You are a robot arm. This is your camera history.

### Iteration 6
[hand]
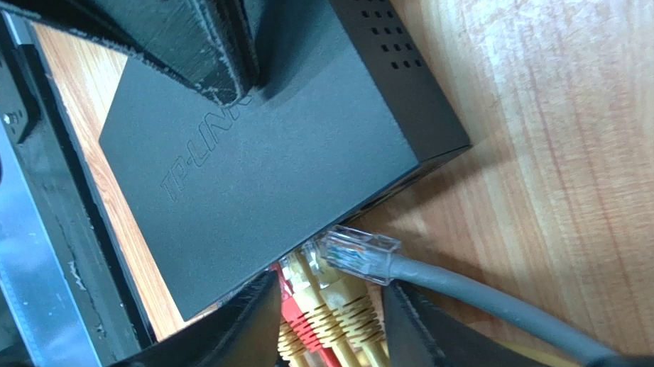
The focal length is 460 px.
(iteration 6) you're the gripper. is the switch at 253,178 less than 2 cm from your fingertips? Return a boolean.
false

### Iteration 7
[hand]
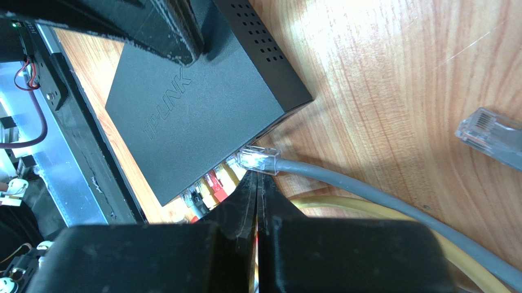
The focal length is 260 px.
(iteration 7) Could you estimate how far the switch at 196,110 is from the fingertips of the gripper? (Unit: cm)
4.9 cm
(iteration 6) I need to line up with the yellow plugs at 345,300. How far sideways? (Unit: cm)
right by 0.3 cm
